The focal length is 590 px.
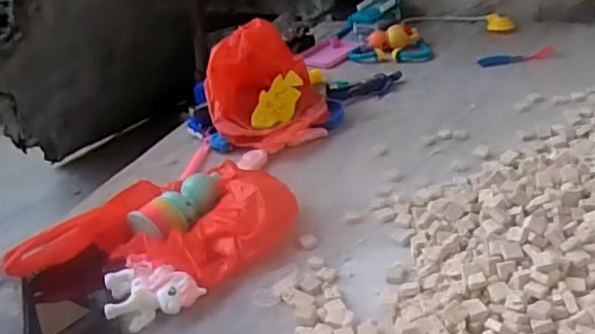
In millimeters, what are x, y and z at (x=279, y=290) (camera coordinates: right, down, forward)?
(-17, 116, 546)

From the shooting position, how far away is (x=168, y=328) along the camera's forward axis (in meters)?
0.527

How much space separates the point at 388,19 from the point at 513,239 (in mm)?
701

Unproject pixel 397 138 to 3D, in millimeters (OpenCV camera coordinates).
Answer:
(130, -37, 763)

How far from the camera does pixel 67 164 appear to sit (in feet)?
6.231

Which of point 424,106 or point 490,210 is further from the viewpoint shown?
point 424,106

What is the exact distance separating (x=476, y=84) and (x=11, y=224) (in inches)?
51.27

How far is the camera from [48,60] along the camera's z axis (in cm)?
138.0

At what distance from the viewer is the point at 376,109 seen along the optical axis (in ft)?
2.744

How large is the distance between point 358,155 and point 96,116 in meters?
1.278

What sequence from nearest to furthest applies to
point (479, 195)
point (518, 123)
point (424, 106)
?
point (479, 195) < point (518, 123) < point (424, 106)

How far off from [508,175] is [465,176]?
0.074 metres

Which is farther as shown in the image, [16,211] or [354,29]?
[16,211]

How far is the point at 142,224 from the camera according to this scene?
0.606 metres

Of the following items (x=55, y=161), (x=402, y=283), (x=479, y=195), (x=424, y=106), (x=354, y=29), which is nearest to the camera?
(x=402, y=283)

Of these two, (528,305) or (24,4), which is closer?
(528,305)

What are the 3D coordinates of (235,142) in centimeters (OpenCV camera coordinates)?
(-8.3, -3.3, 78.9)

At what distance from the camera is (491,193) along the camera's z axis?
0.580 m

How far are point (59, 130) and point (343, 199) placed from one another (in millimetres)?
1271

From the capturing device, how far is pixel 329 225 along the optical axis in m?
0.627

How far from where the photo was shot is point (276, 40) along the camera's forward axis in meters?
0.828

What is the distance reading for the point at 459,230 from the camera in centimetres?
55.4

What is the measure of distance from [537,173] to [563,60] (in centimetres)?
38.7
